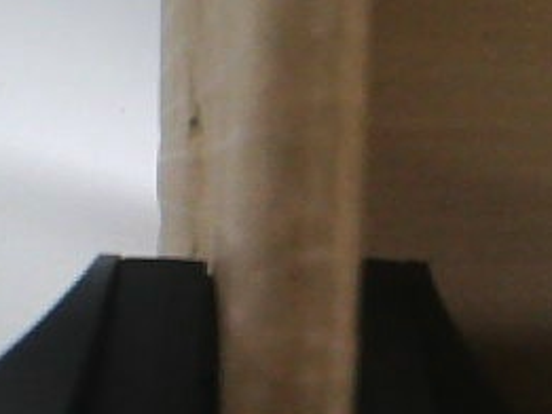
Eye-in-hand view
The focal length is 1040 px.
Point x=166, y=161 is how far from the camera? Report lengths in cm.
Answer:
24.8 cm from the camera.
So how far away from us is point x=185, y=322 in this picture? Report lengths in cm.
Answer:
The depth is 9.8 cm.
I'd like to know the distance between point x=166, y=161 and point x=151, y=408. Report lengths in cm.
Answer:
That's roughly 16.4 cm.
how far away is point x=390, y=298 from the camera in this shot
Report lengths in cm.
Answer:
It's 10.3 cm away.
Of point x=151, y=408 and point x=377, y=85, which sits deeper in the scene?
Answer:
Looks like point x=377, y=85.
Quick one: depth of point x=343, y=136? Report lengths in cm.
Answer:
I'd estimate 6.8 cm.
Find the distance between point x=375, y=39 and the camera. Report lengths in cm.
Answer:
I'd estimate 32.0 cm.
What is the Euclidean distance between point x=375, y=39 and point x=377, y=85? Report lengths in cm.
Answer:
Somewhere around 1.5 cm.
